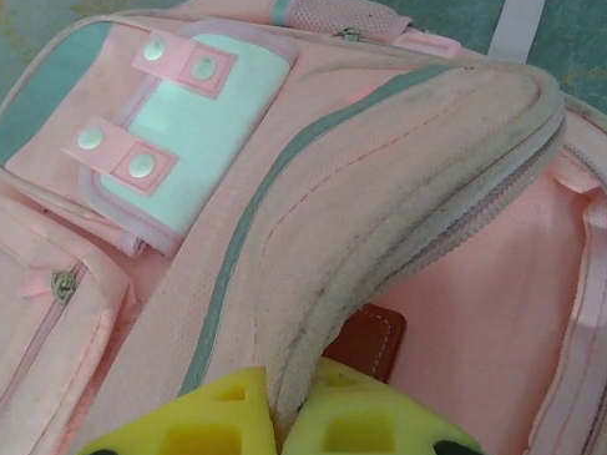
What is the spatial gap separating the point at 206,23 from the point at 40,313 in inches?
6.59

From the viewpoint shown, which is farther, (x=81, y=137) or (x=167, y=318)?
(x=81, y=137)

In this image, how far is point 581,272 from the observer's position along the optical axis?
172 mm

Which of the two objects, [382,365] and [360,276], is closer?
[360,276]

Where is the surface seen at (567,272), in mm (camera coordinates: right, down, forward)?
(93, 16, 176)

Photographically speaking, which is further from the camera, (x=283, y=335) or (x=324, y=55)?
(x=324, y=55)

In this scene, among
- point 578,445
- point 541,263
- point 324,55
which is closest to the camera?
point 578,445

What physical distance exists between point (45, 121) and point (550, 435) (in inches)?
10.68

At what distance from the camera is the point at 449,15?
0.362 metres

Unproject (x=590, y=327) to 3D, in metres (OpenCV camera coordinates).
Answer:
(0.094, 0.033, 0.166)

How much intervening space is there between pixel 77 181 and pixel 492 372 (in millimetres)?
200

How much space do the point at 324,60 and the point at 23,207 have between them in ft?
0.553

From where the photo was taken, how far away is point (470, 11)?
359 mm

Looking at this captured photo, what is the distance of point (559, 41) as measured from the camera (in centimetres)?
33.4

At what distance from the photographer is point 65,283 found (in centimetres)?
21.5

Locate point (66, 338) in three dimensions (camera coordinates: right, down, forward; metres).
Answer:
(-0.101, 0.047, 0.206)

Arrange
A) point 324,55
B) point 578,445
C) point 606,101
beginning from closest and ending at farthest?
point 578,445 → point 324,55 → point 606,101

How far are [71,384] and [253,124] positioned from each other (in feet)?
0.448

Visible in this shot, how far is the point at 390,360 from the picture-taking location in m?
0.180

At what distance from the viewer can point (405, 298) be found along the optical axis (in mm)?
188

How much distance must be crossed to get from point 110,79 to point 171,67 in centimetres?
4.1

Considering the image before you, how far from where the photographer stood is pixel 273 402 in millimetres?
75

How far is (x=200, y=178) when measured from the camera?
21.9 centimetres
